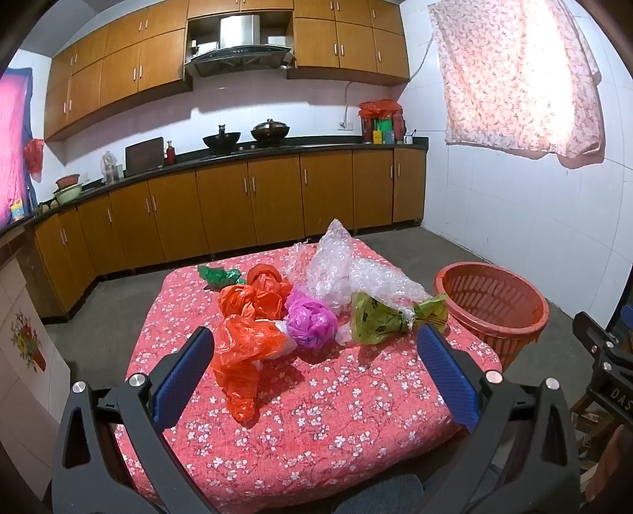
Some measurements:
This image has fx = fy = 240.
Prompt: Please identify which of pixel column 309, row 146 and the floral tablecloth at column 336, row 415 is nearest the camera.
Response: the floral tablecloth at column 336, row 415

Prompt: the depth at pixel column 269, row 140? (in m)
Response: 1.765 meters

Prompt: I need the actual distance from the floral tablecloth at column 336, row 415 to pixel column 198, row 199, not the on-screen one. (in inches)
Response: 66.5 inches

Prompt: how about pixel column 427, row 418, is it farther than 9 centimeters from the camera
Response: yes

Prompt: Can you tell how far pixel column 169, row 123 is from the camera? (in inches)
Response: 65.9 inches

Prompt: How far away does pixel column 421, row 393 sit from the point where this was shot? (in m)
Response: 0.243 meters

